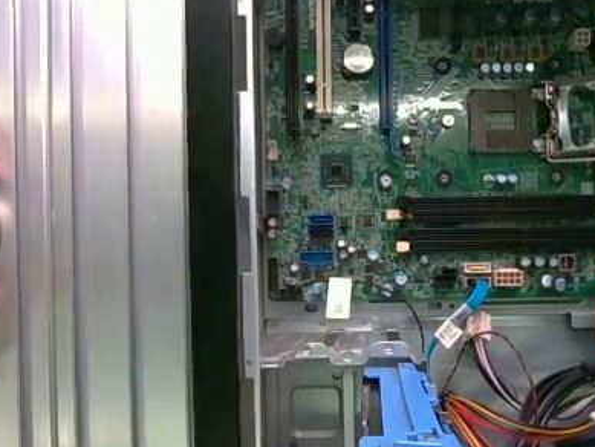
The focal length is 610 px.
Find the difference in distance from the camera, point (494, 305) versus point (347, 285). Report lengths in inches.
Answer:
approx. 2.1in
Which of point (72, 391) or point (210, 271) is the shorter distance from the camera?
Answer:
point (210, 271)
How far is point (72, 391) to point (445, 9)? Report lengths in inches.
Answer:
approx. 14.4in
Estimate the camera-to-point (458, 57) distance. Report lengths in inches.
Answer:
approx. 15.9in
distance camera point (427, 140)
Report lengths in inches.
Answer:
approx. 15.8in
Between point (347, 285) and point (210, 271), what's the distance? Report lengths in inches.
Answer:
approx. 4.5in
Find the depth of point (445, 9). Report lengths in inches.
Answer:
approx. 16.0in
